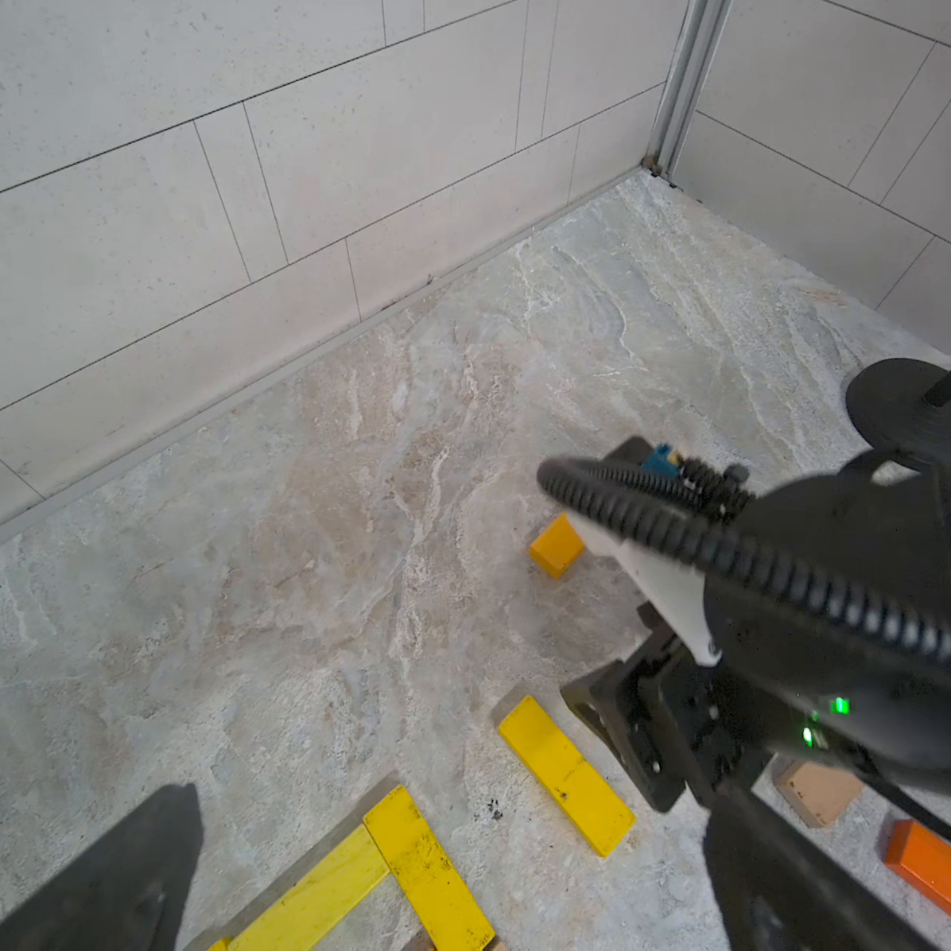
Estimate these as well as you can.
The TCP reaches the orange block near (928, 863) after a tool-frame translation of 28 cm to the right, 23 cm down and 13 cm forward.
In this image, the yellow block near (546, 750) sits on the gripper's right.
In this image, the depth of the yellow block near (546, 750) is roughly 34 cm.
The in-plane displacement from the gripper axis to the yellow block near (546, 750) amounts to 6 cm to the right and 20 cm down.
